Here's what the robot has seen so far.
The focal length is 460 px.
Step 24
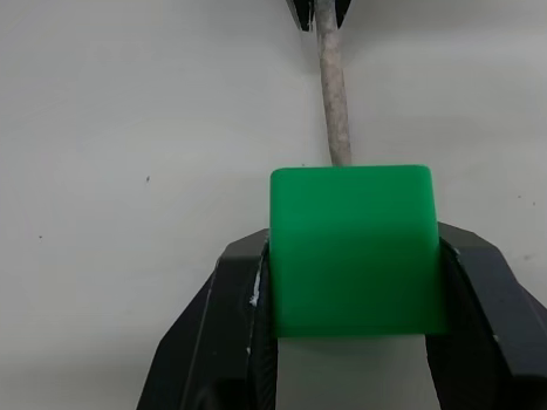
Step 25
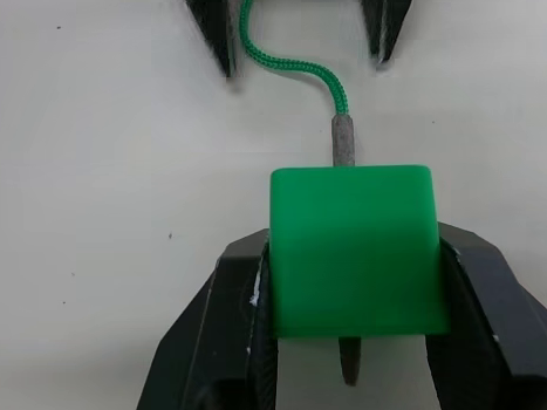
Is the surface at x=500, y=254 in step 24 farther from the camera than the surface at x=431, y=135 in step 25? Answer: nope
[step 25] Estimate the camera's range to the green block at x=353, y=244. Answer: roughly 7.4 cm
